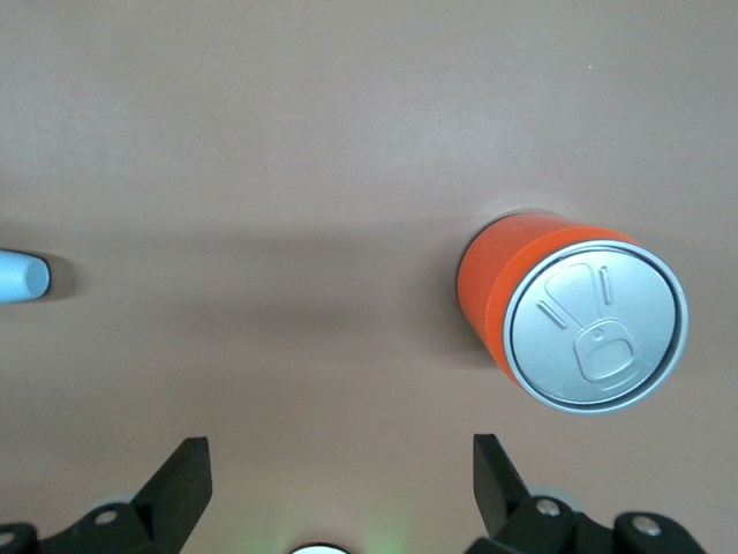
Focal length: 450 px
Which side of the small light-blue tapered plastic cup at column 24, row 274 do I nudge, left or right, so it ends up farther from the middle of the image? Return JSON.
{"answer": "right"}
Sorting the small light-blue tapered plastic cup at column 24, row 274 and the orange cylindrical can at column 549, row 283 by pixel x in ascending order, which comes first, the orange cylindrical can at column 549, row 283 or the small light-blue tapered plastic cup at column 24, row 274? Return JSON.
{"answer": "the small light-blue tapered plastic cup"}
